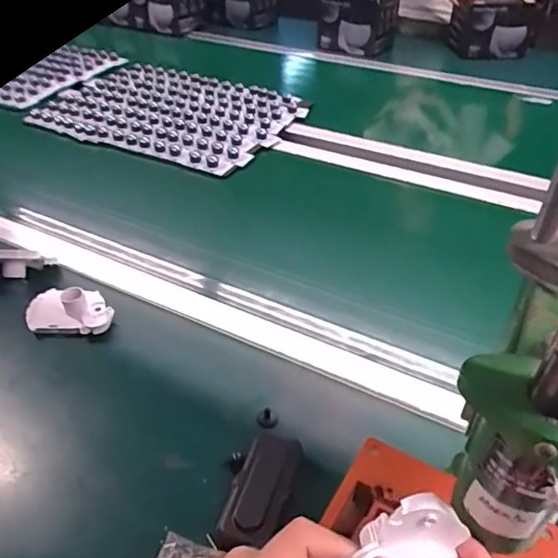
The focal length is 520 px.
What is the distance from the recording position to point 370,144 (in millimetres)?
984

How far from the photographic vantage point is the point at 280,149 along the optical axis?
0.952 m

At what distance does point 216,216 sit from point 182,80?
300 mm

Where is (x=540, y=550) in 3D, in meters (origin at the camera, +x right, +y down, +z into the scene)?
(0.179, 0.186, 0.358)

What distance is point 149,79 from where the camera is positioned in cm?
108.2

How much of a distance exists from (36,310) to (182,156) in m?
0.390

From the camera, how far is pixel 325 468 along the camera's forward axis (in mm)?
484

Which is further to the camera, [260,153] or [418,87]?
[418,87]

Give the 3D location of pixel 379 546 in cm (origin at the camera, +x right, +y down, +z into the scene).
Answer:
(4.8, 12.7, 24.8)

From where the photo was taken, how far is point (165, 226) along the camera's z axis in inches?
43.70

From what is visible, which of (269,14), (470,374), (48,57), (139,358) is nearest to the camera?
(470,374)

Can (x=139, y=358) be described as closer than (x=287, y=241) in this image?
Yes

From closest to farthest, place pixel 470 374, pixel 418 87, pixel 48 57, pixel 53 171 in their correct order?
pixel 470 374
pixel 53 171
pixel 48 57
pixel 418 87

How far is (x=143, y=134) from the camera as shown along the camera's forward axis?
0.938 metres

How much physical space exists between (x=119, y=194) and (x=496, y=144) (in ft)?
3.795

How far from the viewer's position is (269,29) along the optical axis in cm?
143.4

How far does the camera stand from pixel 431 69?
4.089ft

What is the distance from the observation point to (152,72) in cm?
112.9

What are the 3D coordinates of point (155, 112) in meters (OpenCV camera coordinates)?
(-0.232, -0.313, 0.982)

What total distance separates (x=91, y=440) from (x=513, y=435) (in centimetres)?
42.1

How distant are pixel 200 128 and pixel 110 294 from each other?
0.426m

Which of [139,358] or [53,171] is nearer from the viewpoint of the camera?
[139,358]

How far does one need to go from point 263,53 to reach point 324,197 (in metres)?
0.582
